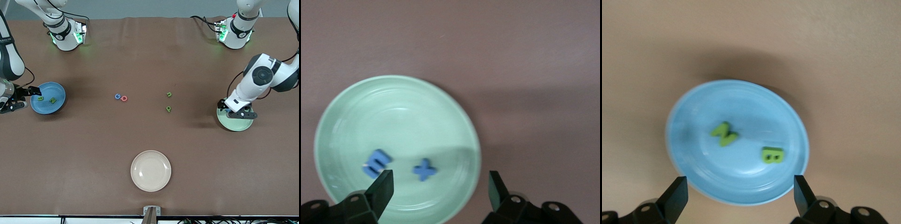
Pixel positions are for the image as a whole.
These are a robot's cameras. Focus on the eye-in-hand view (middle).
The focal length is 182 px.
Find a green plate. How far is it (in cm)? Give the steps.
Pixel: (394, 112)
Opposite edges: (313, 149), (480, 149)
Apparent size = 480 - 313 = 167 px
Actual size ≈ 20.0 cm
Depth = focal length * actual size / apparent size = 182 * 20.0 / 167 = 21.8 cm
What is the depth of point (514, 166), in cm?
24.1
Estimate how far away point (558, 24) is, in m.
0.212
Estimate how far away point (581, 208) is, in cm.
24.8
